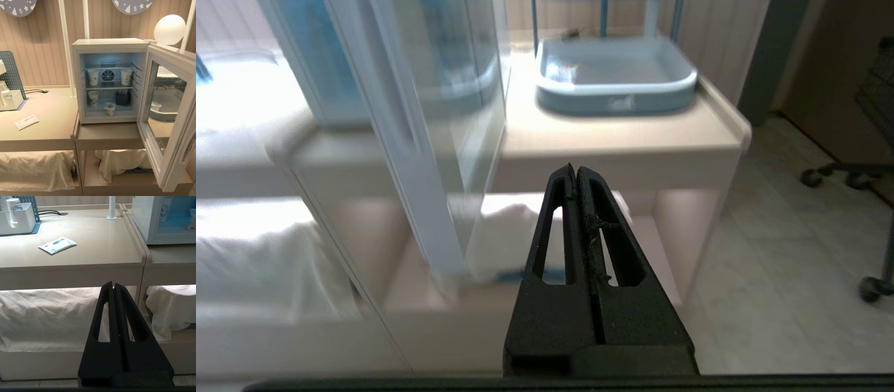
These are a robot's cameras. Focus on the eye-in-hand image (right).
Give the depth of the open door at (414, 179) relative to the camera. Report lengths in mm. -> 319 mm
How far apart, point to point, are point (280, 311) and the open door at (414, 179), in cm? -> 94.8 cm
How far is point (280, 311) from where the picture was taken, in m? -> 0.963 m
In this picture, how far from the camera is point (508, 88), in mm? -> 824 mm
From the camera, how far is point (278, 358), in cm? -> 111.2 cm
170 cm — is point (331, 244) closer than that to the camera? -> yes
